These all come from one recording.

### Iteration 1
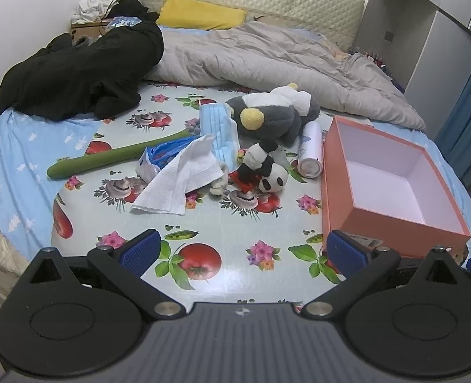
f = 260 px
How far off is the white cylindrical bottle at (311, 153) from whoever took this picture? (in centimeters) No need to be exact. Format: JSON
{"value_cm": 60}
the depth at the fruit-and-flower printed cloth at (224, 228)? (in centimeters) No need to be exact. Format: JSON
{"value_cm": 47}

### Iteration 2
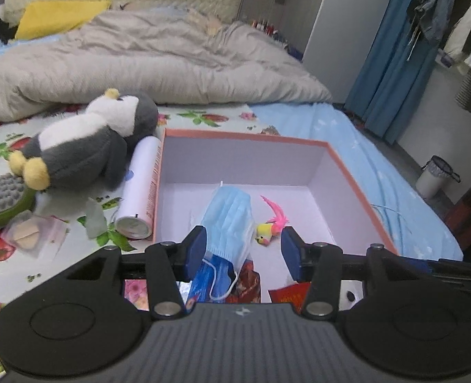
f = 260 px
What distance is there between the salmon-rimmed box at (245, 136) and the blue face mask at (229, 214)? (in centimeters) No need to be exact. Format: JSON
{"value_cm": 14}
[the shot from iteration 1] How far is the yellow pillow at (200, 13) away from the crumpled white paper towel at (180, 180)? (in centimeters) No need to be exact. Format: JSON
{"value_cm": 169}
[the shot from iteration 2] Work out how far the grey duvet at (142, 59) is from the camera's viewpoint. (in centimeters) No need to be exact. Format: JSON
{"value_cm": 63}

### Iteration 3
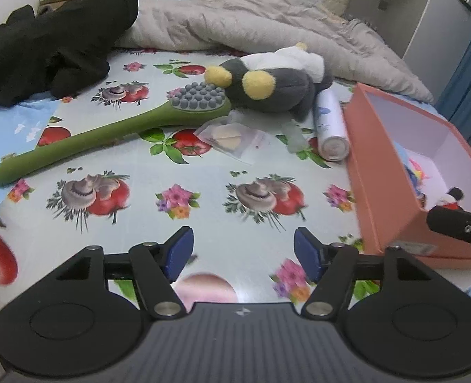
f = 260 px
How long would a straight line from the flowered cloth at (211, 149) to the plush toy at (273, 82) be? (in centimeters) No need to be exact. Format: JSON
{"value_cm": 16}
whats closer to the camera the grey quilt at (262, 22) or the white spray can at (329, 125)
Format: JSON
{"value": "white spray can"}
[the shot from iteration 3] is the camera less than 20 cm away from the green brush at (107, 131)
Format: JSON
{"value": false}
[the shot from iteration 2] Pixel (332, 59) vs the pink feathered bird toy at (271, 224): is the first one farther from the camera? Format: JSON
{"value": true}
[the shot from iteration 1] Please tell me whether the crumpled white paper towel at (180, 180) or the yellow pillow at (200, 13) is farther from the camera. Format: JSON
{"value": "yellow pillow"}
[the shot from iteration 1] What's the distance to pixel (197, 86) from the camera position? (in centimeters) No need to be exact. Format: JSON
{"value_cm": 86}
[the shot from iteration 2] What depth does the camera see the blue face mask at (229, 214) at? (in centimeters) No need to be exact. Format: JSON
{"value_cm": 40}
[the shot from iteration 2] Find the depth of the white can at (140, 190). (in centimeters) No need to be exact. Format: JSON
{"value_cm": 39}
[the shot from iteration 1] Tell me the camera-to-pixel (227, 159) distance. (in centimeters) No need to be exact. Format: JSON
{"value_cm": 59}
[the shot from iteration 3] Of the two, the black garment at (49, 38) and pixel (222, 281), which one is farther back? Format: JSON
{"value": "black garment at (49, 38)"}
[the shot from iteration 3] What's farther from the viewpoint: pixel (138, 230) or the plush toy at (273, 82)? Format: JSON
{"value": "plush toy at (273, 82)"}
